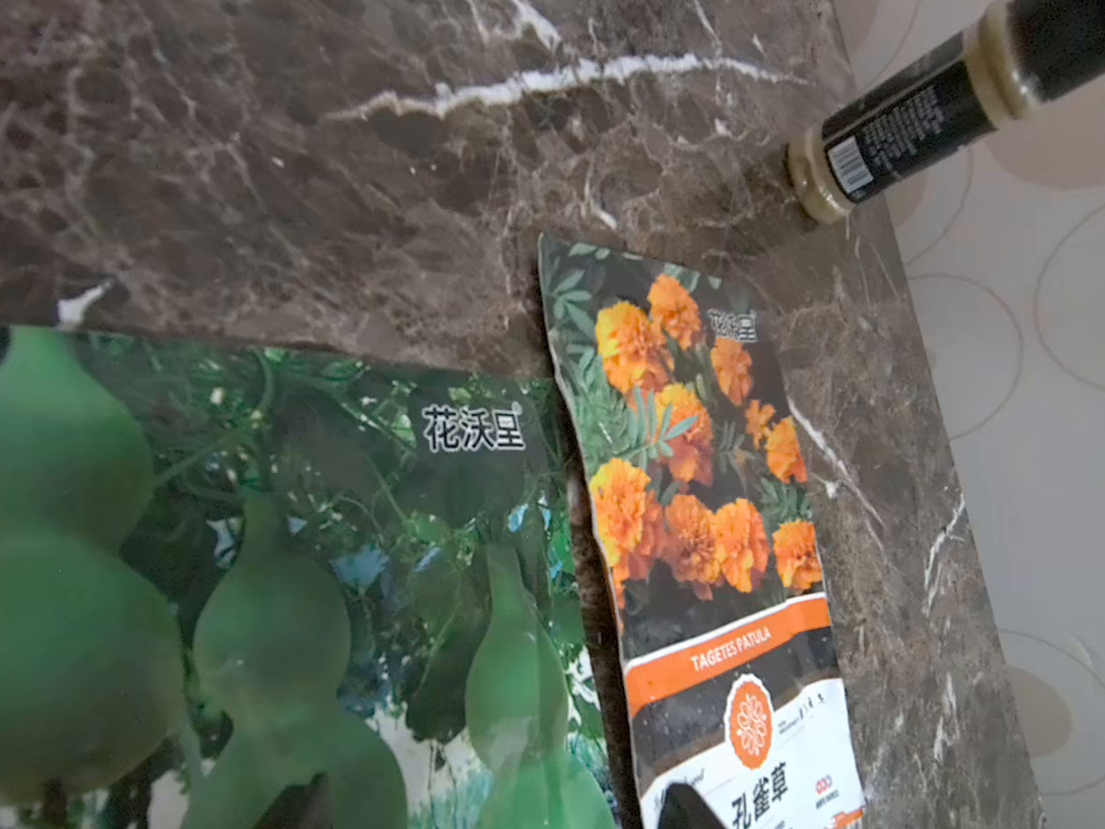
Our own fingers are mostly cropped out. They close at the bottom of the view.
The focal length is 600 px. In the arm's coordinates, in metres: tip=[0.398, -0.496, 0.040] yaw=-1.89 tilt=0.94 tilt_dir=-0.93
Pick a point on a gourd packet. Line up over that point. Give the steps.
Gourd packet: pixel (273, 566)
Where the gripper would land: (420, 797)
Error right in the picture ≈ -0.029 m
Error up in the picture ≈ 0.038 m
Picture right, in the arm's axes = (cos(yaw), sin(yaw)) = (cos(-1.89), sin(-1.89)) = (-0.314, -0.949)
Picture up, in the arm's axes = (-sin(yaw), cos(yaw)) = (0.949, -0.314)
Move = error right * picture right + error up * picture up = -0.029 * (-0.314, -0.949) + 0.038 * (0.949, -0.314) = (0.045, 0.016) m
New position = tip + move = (0.398, -0.496) + (0.045, 0.016) = (0.443, -0.480) m
Distance to move = sqrt(0.045^2 + 0.016^2) = 0.048 m
Lined up before the move (within 0.02 m)? 0.048 >= 0.02, so no
